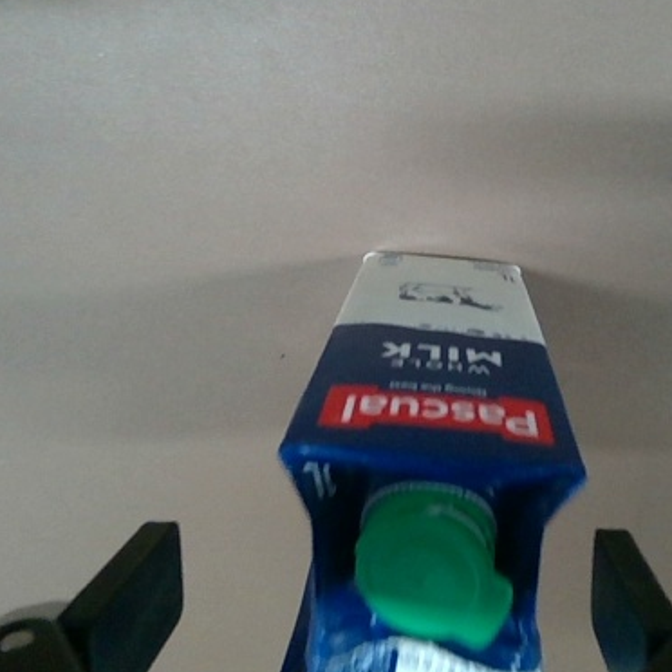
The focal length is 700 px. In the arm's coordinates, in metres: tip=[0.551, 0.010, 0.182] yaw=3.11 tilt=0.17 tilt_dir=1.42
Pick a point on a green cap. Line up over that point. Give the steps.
Green cap: at (432, 584)
Going straight down, the gripper lands at: (388, 566)
Error right in the picture: about 0.011 m
Error up in the picture: about 0.004 m
Picture right, in the arm's axes = (cos(yaw), sin(yaw)) = (cos(3.11), sin(3.11)) = (-1.000, 0.032)
Picture up, in the arm's axes = (-sin(yaw), cos(yaw)) = (-0.032, -1.000)
Move = error right * picture right + error up * picture up = 0.011 * (-1.000, 0.032) + 0.004 * (-0.032, -1.000) = (-0.011, -0.004) m
New position = tip + move = (0.551, 0.010) + (-0.011, -0.004) = (0.540, 0.006) m
Length of the move = sqrt((-0.011)^2 + (-0.004)^2) = 0.012 m
Lined up already (within 0.02 m)? 0.012 < 0.02, so yes
